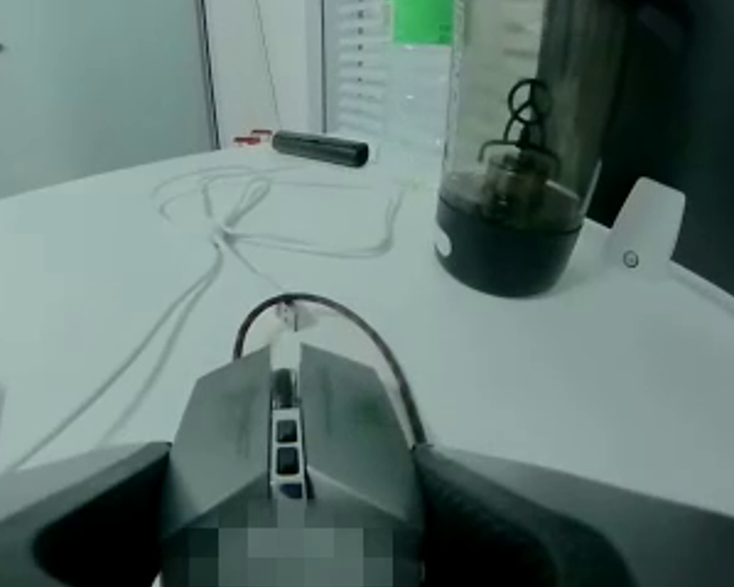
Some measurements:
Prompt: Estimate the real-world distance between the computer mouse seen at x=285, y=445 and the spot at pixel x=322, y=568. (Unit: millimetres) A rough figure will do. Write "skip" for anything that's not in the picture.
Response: 34 millimetres

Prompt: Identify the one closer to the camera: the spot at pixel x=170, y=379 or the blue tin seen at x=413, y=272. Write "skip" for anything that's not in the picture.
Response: skip

